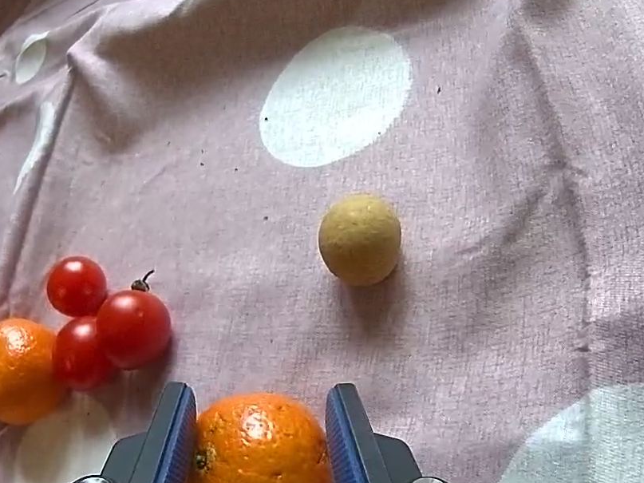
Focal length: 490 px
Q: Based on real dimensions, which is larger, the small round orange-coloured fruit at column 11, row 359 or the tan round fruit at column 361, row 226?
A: the small round orange-coloured fruit
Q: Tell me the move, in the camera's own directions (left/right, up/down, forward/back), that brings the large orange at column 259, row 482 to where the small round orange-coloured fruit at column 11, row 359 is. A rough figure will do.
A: left by 104 mm / up by 14 mm / forward by 72 mm
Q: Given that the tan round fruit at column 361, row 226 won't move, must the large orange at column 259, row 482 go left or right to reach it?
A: right
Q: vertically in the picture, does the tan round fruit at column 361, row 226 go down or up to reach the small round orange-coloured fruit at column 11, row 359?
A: down
